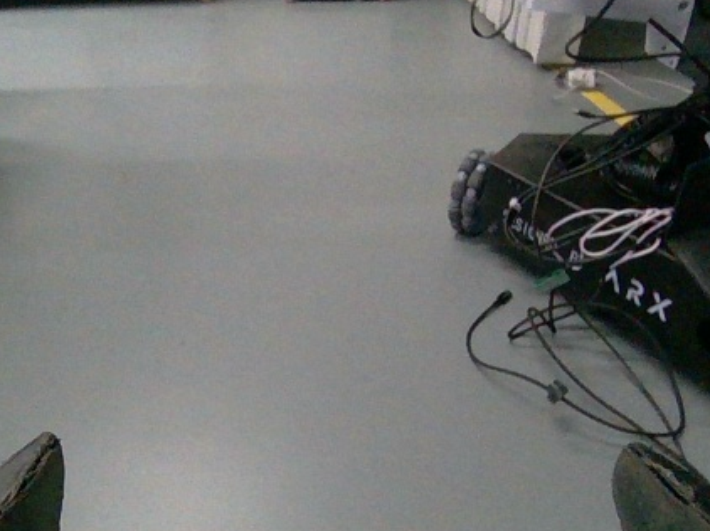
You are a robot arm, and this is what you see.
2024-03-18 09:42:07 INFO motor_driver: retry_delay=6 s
[request] Report the point-to-point distance between the black wheeled machine at pixel [685, 288] and the point at [688, 425].
[reply] 17.0 cm.
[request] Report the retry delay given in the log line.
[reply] The retry delay is 6 s.
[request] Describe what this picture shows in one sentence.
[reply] A black wheeled machine with tangled cables sits on a smooth grey floor, with two gripper fingertips visible at the bottom corners.
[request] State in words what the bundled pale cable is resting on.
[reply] The bundled pale cable is resting on the dark machine at the right.
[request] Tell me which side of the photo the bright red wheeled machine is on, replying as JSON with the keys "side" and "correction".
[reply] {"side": "right", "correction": "The wheeled machine is black, not bright red."}
